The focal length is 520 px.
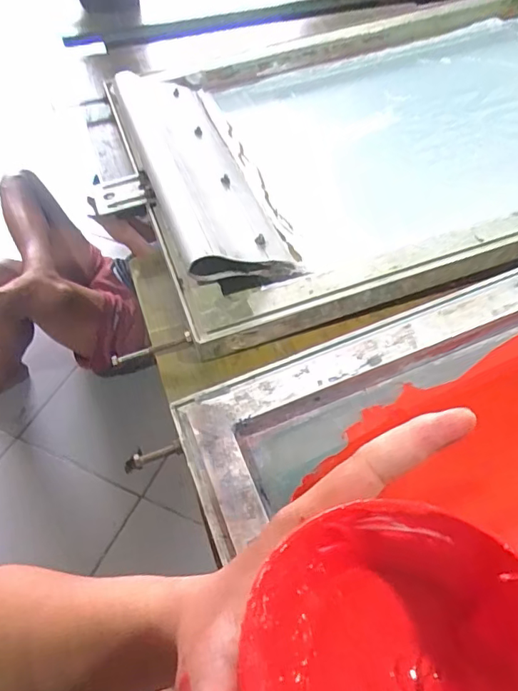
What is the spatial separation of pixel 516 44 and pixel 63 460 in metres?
1.33

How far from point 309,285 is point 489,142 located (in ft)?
1.02

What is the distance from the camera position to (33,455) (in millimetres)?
1417

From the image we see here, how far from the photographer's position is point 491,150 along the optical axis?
0.57 meters

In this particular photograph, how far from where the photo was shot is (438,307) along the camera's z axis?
0.40 m

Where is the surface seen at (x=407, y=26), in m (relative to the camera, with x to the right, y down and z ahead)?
(0.209, -0.450, 0.738)

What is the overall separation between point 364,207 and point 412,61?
0.973 ft

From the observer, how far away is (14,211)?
1298 millimetres

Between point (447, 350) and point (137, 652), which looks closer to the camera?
point (137, 652)

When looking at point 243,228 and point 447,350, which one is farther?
point 243,228

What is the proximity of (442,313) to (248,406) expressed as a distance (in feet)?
0.54

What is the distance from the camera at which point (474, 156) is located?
566 millimetres

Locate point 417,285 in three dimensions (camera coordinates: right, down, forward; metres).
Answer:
(0.134, -0.050, 0.444)

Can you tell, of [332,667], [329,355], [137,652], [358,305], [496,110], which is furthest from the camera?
[496,110]

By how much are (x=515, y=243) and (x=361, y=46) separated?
1.425 feet

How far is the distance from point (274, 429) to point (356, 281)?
14.4 centimetres

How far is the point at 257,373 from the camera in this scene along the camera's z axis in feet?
1.25

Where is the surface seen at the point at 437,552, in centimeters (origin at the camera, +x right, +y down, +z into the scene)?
(5.9, 6.8, 17.2)

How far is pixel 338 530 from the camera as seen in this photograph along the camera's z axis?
0.17m

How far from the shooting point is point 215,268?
43.3cm

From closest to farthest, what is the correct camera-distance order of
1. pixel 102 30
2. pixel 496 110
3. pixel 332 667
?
pixel 332 667 < pixel 496 110 < pixel 102 30

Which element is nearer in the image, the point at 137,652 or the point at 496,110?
the point at 137,652

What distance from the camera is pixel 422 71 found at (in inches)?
27.09
